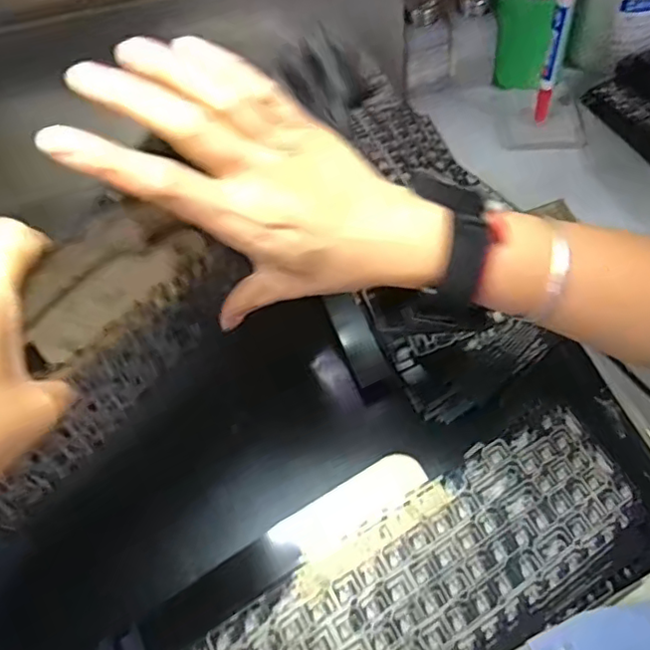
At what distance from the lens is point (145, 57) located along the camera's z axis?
27.1 cm

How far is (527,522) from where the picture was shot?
39.6cm

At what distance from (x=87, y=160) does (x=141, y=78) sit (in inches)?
1.69

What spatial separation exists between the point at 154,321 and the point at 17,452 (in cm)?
11.4

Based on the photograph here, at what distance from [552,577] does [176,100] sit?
359 millimetres

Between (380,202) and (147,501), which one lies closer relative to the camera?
(380,202)

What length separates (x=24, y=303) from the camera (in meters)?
0.278

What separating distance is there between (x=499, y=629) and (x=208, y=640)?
0.180 metres

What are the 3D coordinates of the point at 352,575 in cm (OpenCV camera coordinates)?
(2.2, 16.1, 39.1)

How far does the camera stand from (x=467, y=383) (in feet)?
1.528

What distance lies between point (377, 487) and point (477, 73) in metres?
0.491

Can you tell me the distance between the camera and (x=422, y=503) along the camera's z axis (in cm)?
40.7

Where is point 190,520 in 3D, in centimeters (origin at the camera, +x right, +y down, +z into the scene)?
(-8.9, 13.8, 45.5)

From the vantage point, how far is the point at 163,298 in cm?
35.2

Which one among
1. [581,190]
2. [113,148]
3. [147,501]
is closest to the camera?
[113,148]

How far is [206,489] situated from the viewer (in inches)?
18.41

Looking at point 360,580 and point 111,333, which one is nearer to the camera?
point 111,333

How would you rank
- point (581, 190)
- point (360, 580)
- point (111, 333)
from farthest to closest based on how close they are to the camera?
point (581, 190), point (360, 580), point (111, 333)

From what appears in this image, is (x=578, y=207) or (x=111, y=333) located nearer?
(x=111, y=333)

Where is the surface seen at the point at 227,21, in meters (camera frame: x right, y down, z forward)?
(-0.087, -0.292, 0.585)

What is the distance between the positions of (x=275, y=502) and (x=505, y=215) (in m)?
0.287

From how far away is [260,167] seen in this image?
0.929 ft

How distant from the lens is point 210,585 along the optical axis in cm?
43.5
